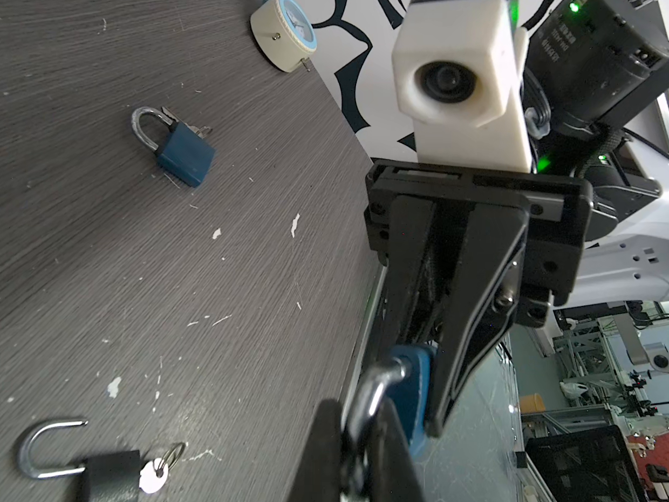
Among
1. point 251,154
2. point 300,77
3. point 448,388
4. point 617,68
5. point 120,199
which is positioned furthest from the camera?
point 300,77

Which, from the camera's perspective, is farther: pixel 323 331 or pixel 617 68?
pixel 323 331

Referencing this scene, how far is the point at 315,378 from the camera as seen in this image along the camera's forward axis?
38.6 cm

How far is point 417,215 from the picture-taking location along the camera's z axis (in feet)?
0.505

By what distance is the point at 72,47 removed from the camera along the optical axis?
0.275 metres

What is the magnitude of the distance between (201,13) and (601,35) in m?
0.408

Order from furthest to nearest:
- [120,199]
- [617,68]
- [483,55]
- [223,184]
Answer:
[223,184], [120,199], [617,68], [483,55]

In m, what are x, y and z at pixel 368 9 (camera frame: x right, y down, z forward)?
(0.058, -0.381, 0.573)

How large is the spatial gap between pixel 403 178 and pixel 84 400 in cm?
22.2

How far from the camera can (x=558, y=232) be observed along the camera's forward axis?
0.499 feet

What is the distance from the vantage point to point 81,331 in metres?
0.237

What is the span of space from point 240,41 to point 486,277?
445 millimetres

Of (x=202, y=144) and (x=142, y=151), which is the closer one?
(x=142, y=151)

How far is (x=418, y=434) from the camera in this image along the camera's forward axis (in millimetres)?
121

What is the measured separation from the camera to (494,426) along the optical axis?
0.735 meters

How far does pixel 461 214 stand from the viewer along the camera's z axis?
0.152m

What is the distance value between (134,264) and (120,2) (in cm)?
23.1

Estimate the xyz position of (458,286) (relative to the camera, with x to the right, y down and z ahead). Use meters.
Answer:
(0.047, 0.012, 0.135)

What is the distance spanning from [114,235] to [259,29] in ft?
1.087

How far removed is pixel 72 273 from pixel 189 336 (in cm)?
8.9

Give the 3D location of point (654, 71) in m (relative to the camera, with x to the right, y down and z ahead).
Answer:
(0.157, -0.082, 0.163)

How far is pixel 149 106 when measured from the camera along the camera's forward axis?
1.039ft

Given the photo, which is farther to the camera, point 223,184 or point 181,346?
point 223,184
